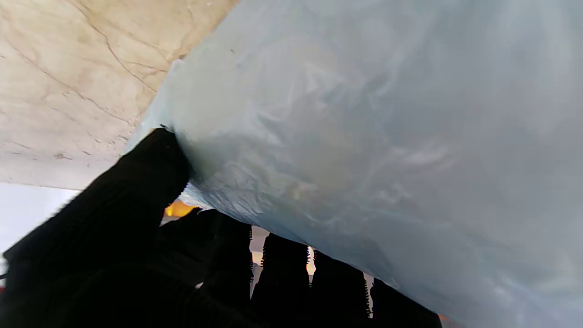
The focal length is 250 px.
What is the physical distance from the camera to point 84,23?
0.117m

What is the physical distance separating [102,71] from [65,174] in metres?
0.445

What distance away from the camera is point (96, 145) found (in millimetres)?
298

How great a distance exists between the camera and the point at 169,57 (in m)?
0.140

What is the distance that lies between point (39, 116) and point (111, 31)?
17.0 centimetres

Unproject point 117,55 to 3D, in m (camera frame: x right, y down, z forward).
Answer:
(-0.095, -0.066, 0.139)

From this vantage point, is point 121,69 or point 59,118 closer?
point 121,69

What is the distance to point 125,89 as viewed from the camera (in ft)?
0.570

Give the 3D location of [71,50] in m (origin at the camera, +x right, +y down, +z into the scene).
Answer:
(-0.118, -0.067, 0.135)

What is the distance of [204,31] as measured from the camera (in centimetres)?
12.0

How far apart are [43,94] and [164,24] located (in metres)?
0.141

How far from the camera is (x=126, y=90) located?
6.89 inches

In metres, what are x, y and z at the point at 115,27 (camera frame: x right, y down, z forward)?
(-0.082, -0.070, 0.119)

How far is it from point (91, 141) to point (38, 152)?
4.89 inches

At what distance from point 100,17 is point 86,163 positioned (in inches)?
14.11

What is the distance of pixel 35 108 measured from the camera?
20.5cm

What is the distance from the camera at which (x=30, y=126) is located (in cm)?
24.3

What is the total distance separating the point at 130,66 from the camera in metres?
0.148

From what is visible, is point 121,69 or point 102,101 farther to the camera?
point 102,101
